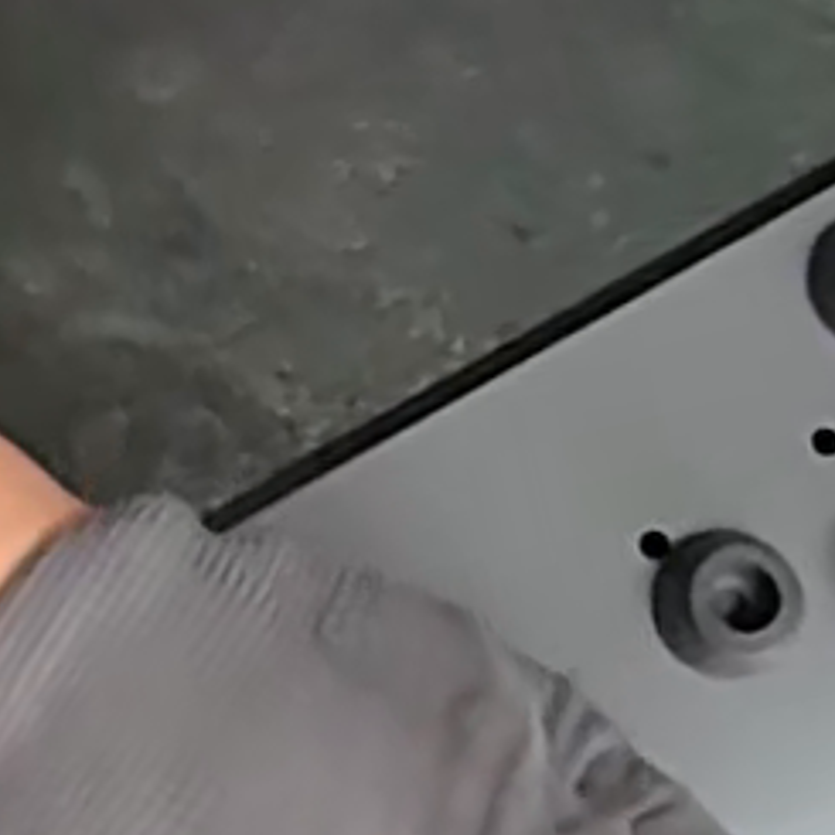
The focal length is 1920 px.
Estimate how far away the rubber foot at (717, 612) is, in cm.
32.8
